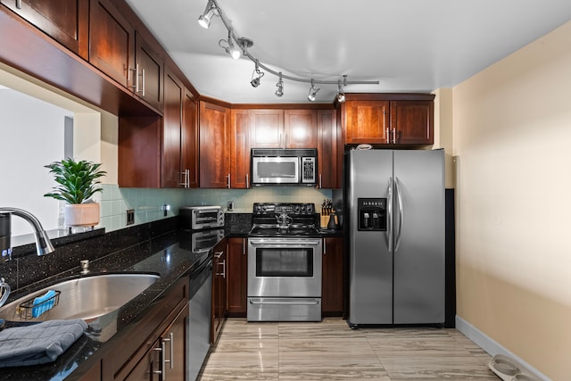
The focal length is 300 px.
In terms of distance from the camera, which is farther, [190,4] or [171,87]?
[171,87]

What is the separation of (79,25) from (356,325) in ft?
9.92

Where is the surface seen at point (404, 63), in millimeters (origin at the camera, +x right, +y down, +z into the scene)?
(959, -1020, 2400)

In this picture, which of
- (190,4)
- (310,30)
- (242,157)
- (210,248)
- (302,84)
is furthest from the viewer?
(242,157)

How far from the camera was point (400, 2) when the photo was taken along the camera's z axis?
162 centimetres

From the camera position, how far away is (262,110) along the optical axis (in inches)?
133

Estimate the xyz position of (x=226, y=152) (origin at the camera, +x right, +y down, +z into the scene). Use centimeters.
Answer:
(-67, -44, 338)

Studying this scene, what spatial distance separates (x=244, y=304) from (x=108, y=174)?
5.97ft

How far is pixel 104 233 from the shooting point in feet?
6.52

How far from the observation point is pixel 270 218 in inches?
146

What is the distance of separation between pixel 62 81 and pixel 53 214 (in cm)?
83

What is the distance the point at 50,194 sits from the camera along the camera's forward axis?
1.57 m

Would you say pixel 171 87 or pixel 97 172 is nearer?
pixel 97 172

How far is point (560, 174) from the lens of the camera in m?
1.90

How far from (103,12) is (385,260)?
2.80 m

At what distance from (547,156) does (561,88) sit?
0.43 m

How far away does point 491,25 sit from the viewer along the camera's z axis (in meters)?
1.86

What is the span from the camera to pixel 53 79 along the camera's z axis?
1.46 metres

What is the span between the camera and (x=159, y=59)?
82.4 inches

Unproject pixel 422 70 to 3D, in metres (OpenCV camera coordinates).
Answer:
(1.17, -1.02, 2.55)

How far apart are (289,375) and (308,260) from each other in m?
1.09

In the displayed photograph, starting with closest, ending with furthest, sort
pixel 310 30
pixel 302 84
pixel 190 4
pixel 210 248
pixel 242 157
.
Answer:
1. pixel 190 4
2. pixel 310 30
3. pixel 210 248
4. pixel 302 84
5. pixel 242 157

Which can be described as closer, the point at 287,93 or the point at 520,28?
the point at 520,28
